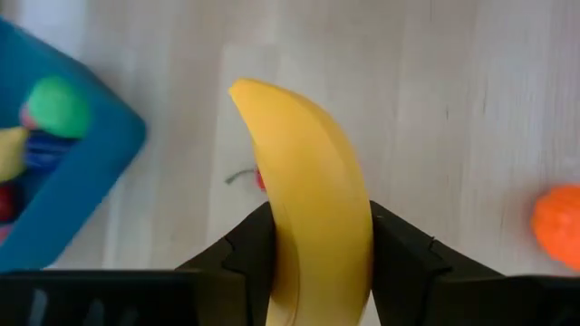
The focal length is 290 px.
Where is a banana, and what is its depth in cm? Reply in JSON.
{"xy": [309, 167], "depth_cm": 7.7}
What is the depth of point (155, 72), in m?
0.247
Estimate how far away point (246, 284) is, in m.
0.061
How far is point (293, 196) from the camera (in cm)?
7.7
